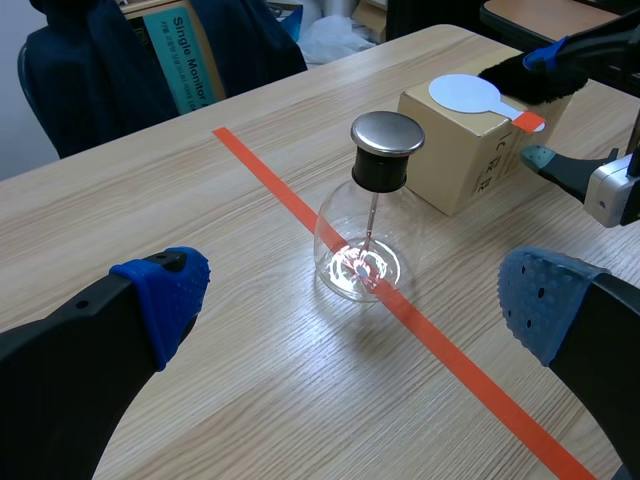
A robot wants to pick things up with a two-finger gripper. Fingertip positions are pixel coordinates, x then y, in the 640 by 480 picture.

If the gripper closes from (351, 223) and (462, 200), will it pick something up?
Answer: No

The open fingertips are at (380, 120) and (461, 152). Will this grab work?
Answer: No

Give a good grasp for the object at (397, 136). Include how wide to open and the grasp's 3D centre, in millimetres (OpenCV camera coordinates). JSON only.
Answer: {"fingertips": [[329, 171], [429, 153]], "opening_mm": 77, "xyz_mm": [41, -63, 285]}

